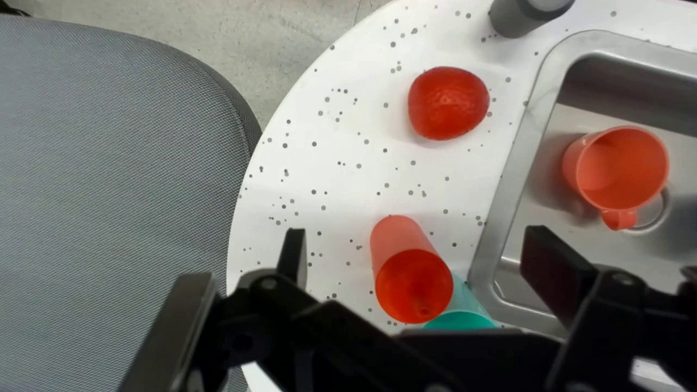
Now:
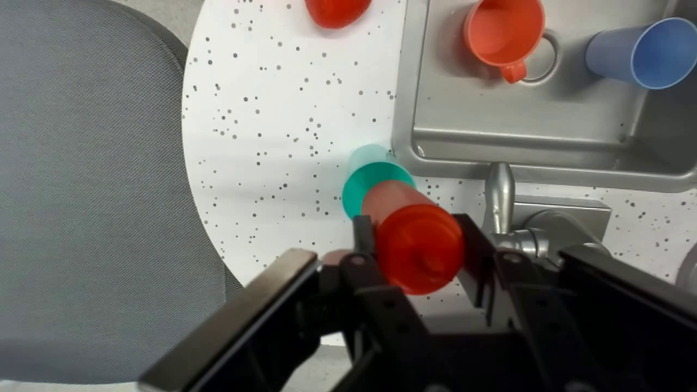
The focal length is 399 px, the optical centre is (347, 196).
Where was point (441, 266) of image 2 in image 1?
moved
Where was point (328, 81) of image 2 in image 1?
[410, 192]
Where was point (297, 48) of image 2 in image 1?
[384, 149]
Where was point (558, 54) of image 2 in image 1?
[667, 206]
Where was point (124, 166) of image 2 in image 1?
[157, 223]
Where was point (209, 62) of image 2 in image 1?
[284, 145]
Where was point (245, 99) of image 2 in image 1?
[313, 191]
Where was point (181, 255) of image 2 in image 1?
hidden
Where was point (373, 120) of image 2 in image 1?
[454, 244]
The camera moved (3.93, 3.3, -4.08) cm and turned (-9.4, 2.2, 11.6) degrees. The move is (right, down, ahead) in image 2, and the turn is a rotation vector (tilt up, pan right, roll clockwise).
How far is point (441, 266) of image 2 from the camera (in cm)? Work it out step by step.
Same point in image 1: it moved, so can't triangulate
Estimated depth: about 15.0 cm
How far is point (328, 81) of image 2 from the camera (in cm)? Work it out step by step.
Same point in image 1: (410, 192)
Lens distortion: small
Without the rotation = (410, 192) rotated by (9.4, -2.2, -11.6) degrees = (387, 115)
Disparity in x = 387 - 328 = 59 px
Pixels from centre = 387 - 347 = 40 px
Depth = (focal length * move right - pixels from centre * move ahead) / disparity = (399 * 3.93 - 40 * (-4.08)) / 59 = (1568.07 - (-163.2)) / 59 = 1731.27 / 59 = 29.3 cm
